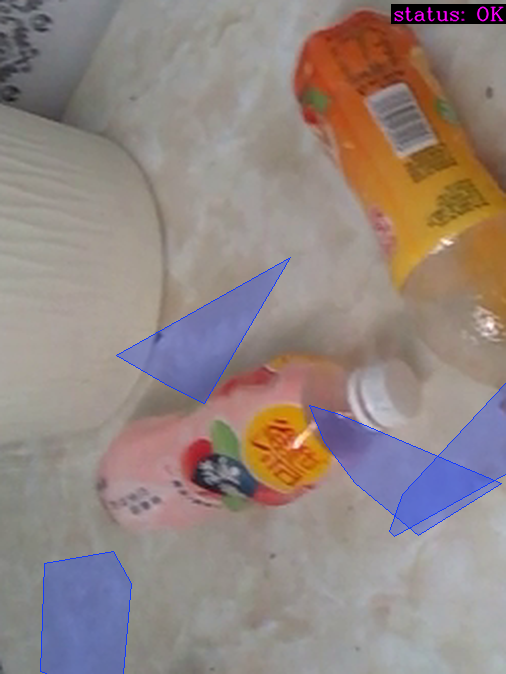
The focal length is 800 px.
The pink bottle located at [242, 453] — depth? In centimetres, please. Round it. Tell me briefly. Its depth is about 38 centimetres.
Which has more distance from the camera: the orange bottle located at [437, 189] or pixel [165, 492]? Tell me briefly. Probably pixel [165, 492].
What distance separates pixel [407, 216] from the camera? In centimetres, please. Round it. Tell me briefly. 32 centimetres from the camera.
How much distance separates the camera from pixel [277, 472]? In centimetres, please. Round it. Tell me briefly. Maybe 37 centimetres.
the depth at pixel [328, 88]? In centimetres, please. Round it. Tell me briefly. Pixel [328, 88] sits about 35 centimetres away.
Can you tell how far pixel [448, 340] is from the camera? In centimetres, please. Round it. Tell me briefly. That's 32 centimetres.
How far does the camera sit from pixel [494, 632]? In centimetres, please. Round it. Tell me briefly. Around 35 centimetres.
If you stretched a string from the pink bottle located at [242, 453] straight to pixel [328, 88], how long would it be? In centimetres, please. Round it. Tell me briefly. I get 17 centimetres.
